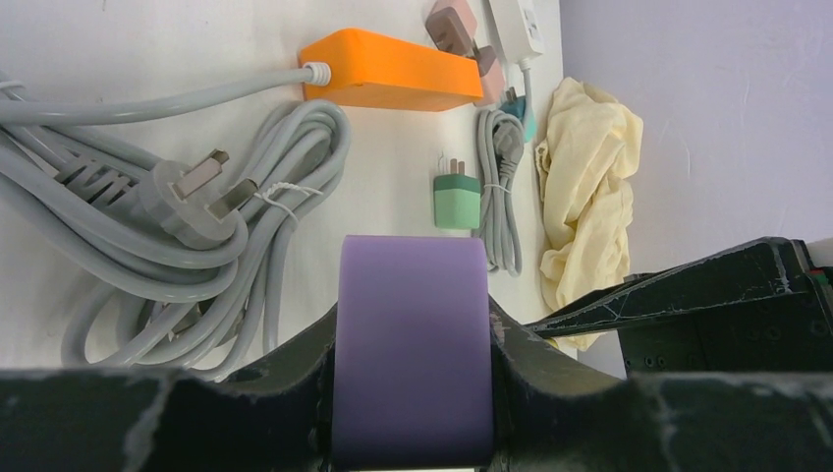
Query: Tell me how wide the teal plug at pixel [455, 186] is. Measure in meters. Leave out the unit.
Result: 0.042
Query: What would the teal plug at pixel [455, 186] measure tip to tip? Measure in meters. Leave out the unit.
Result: 0.062
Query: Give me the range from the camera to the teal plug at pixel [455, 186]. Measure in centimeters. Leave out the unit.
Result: 35.9
